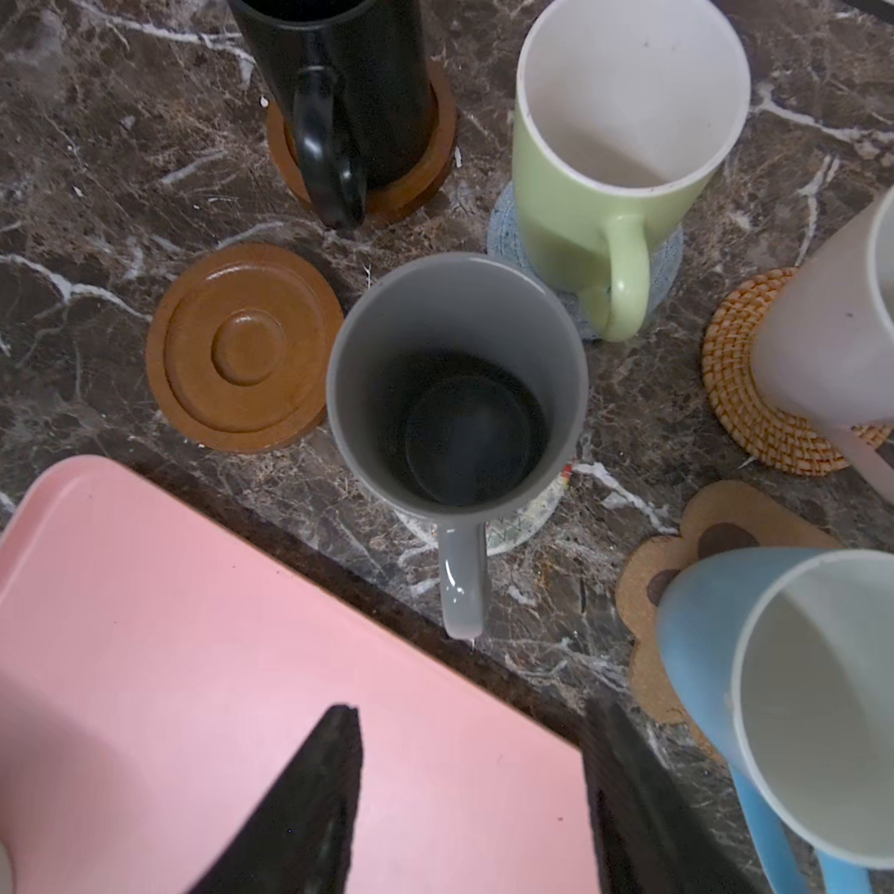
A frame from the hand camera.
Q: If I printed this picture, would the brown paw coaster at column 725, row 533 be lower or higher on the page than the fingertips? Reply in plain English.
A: In the picture, the brown paw coaster at column 725, row 533 appears higher than the fingertips.
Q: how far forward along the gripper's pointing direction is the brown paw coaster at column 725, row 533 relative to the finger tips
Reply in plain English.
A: For the fingertips to be even with the brown paw coaster at column 725, row 533, the arm must advance 15.0cm.
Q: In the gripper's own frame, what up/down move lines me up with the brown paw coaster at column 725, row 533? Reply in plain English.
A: The up/down offset of the brown paw coaster at column 725, row 533 from the tool axis, in the tool frame, is 6.5cm down.
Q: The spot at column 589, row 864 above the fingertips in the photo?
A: No.
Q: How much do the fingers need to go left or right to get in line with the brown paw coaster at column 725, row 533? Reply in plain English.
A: Compared with the fingertips, the brown paw coaster at column 725, row 533 sits off to the side by 12.9cm right.
